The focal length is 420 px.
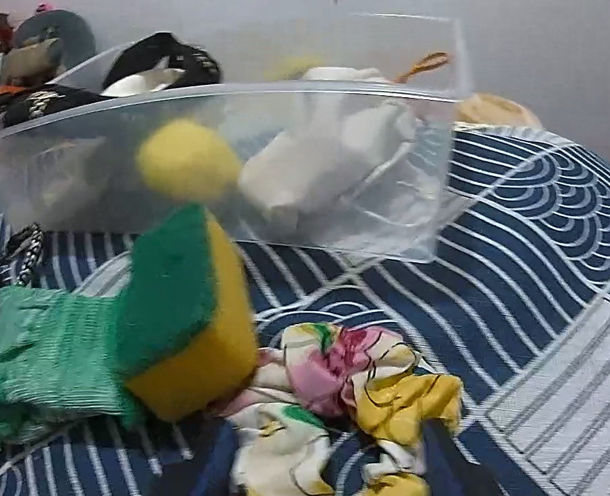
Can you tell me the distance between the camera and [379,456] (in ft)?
0.360

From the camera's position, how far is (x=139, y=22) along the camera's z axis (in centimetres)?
146.4

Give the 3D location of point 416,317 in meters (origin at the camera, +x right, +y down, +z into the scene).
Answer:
(0.039, 0.024, 0.142)

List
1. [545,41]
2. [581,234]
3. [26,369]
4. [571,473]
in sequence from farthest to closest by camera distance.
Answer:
[545,41] → [581,234] → [26,369] → [571,473]

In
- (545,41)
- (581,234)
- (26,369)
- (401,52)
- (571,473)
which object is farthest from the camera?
(545,41)

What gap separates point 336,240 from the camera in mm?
168

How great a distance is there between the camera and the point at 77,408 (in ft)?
0.370

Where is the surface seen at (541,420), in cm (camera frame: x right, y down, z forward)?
(7.5, 5.1, 10.9)

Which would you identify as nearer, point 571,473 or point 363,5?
point 571,473

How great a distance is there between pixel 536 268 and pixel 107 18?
6.224 ft

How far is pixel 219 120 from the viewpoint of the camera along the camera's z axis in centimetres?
14.3

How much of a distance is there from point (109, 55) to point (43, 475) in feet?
0.971

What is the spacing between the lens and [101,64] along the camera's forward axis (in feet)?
0.913

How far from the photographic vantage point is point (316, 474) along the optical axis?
91mm

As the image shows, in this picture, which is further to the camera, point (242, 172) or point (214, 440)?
point (242, 172)

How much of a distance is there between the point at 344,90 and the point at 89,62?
244mm

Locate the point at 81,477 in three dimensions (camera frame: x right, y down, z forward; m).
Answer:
(-0.078, 0.073, 0.112)

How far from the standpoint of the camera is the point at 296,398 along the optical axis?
11.3 cm

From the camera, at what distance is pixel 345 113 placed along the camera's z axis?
0.128 m

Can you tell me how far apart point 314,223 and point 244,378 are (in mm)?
70

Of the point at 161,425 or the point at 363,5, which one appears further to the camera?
the point at 363,5

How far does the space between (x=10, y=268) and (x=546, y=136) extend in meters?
0.327

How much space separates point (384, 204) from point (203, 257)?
0.066m
